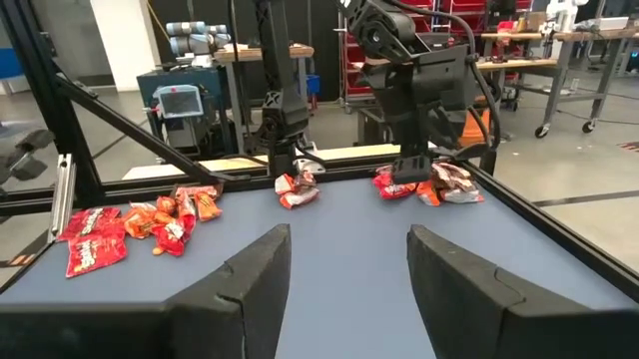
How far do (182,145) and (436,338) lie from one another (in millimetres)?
2825

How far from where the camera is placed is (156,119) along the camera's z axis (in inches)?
97.07

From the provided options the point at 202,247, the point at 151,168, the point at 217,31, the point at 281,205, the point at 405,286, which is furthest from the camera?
the point at 217,31

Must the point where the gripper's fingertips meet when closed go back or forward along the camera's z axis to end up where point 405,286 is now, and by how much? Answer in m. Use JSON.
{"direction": "forward", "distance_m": 0.270}

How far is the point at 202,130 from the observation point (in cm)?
269.3

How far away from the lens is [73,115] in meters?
0.534

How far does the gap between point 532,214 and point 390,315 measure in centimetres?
29.1

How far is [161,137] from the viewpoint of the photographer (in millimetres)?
2552

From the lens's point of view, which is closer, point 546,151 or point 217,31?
point 217,31

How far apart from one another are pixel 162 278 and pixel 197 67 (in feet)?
7.713

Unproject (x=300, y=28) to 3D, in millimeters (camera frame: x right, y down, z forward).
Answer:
(-278, -1978, 4162)

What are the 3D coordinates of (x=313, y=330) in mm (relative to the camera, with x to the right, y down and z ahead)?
(-9, 154, 329)

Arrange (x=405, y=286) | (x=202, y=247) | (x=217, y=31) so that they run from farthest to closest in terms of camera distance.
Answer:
(x=217, y=31)
(x=202, y=247)
(x=405, y=286)

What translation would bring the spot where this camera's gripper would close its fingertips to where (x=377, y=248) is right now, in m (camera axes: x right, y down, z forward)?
(0.067, 0.075, 0.336)

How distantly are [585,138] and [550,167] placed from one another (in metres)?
0.973

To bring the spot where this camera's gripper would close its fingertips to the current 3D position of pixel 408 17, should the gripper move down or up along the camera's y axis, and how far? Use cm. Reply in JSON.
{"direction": "up", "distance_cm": 23.8}

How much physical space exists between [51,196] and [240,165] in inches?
13.99

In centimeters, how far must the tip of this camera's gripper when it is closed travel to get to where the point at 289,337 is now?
25.9

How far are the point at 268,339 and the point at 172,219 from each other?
0.475m

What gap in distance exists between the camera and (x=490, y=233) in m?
0.463

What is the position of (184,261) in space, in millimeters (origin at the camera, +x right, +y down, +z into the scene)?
(-188, 111, 440)

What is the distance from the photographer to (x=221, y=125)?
2.655 meters

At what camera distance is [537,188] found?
231.8 cm

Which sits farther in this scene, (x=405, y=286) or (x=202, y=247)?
(x=202, y=247)

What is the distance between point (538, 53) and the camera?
333.1 cm

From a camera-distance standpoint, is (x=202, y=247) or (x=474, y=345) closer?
(x=474, y=345)

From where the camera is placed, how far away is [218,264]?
1.412 ft
